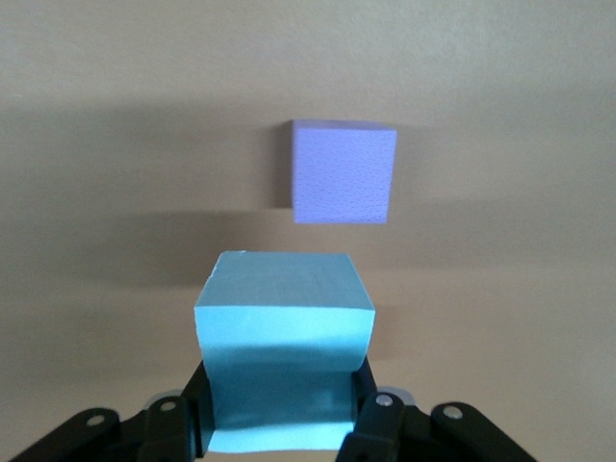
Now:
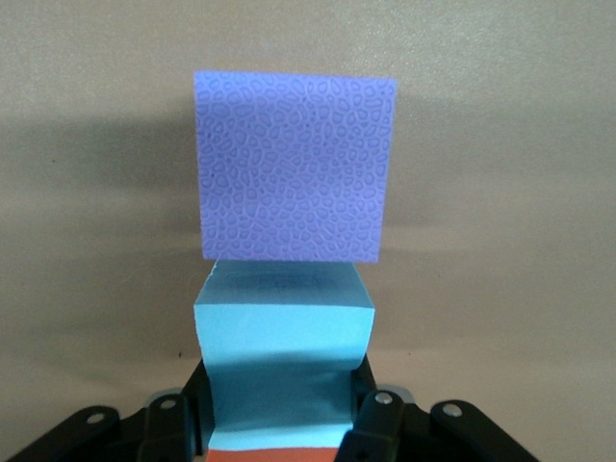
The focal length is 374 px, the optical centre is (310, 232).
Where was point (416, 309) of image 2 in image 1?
[405, 256]
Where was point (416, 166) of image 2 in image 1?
[405, 166]
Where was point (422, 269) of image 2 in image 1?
[409, 230]
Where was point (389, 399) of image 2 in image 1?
on the gripper
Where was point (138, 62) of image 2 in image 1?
[239, 107]
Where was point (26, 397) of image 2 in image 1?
[151, 321]
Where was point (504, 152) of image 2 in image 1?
[459, 157]
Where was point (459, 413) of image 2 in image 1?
on the gripper
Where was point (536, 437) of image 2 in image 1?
[484, 342]
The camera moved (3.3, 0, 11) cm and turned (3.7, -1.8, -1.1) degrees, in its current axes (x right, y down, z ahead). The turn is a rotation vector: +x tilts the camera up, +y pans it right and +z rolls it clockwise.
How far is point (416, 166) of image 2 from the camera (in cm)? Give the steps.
Match in image 1: (405, 166)
Lens distortion: small
Without the rotation = (405, 166) rotated by (-3.7, 1.8, 1.1) degrees = (418, 192)
Disparity in y = 192 - 166 = 26 px
Pixels from centre = 192 - 232 = -40 px
Depth = (focal length * move down - pixels from centre * move ahead) / disparity = (374 * 0 - (-40) * 11) / 26 = (0 - (-440)) / 26 = 440 / 26 = 16.9 cm
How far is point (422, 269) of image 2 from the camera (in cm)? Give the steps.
Match in image 1: (409, 230)
Lens distortion: small
Without the rotation = (409, 230) rotated by (-3.7, 1.8, 1.1) degrees = (422, 256)
Disparity in y = 256 - 269 = -13 px
Pixels from centre = 256 - 232 = 24 px
Depth = (focal length * move down - pixels from centre * move ahead) / disparity = (374 * 0 - 24 * 11) / (-13) = (0 - 264) / (-13) = -264 / (-13) = 20.3 cm
